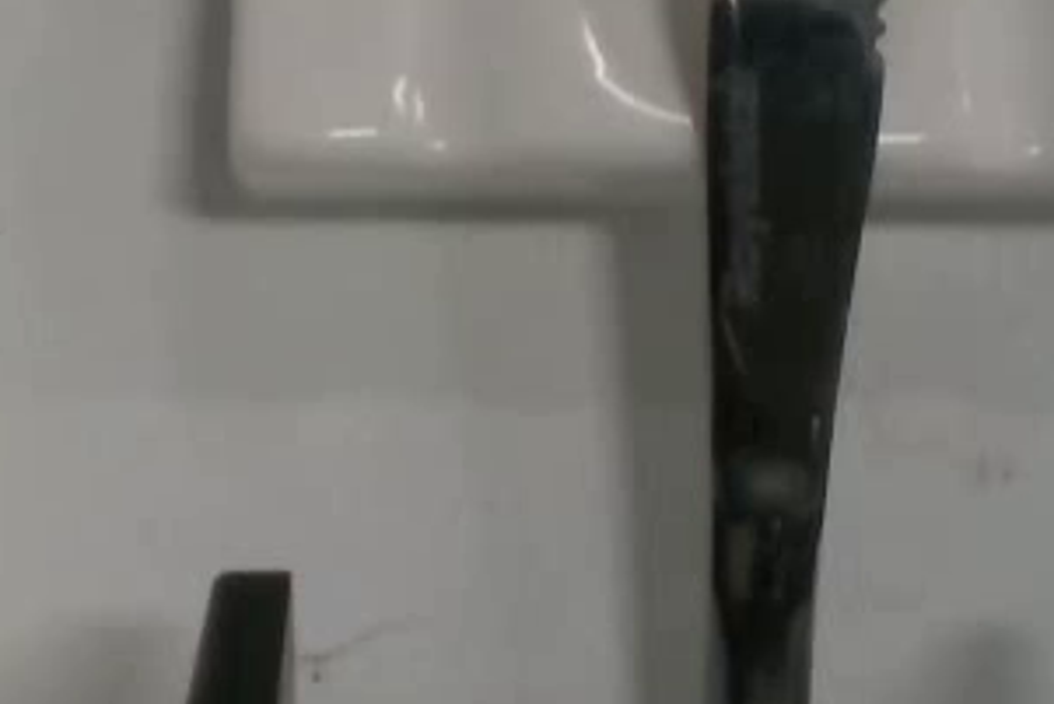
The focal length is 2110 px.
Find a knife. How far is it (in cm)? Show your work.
Pixel: (782, 257)
Edge pixels: (709, 205), (867, 211)
Size in the image = √((867 - 709)² + (211 - 205)²) = 158 px
Physical size ≈ 1.7 cm
Distance from the camera = focal length · physical size / size in the image = 2110 · 1.7 / 158 = 22.7 cm
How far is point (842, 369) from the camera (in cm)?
23.4
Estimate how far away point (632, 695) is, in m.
0.23
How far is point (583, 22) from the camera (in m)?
0.22
